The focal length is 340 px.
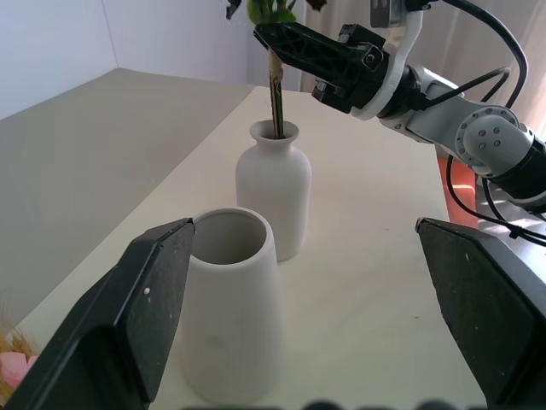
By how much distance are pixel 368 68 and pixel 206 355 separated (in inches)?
9.68

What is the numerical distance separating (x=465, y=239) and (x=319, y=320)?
0.251 metres

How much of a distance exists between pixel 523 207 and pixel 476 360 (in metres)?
0.310

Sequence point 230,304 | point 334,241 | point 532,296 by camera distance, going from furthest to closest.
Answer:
1. point 334,241
2. point 230,304
3. point 532,296

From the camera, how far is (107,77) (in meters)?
0.865

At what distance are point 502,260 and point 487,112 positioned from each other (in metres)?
0.270

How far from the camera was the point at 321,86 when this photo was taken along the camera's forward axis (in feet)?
0.938

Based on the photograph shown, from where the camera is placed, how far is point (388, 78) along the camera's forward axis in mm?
262

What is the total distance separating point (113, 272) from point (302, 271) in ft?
0.998

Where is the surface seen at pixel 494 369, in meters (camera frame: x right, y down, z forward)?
(0.045, 0.033, 0.068)

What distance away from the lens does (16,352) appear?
10.60 inches

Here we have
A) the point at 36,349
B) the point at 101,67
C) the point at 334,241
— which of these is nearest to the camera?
the point at 36,349

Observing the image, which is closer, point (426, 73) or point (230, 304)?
point (230, 304)

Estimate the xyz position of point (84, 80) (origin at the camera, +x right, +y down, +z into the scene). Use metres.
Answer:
(-0.456, -0.306, 0.798)

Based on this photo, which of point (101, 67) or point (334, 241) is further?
point (101, 67)

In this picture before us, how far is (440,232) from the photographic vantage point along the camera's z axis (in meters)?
0.088

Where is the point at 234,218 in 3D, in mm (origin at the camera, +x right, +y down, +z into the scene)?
(-27, 8, 230)

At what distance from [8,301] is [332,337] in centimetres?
31.0

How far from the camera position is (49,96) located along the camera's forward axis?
2.365 ft

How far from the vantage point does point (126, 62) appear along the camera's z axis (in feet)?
2.974

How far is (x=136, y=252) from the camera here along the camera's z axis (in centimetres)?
7.3

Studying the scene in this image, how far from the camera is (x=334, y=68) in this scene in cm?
25.9

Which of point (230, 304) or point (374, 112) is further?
point (374, 112)
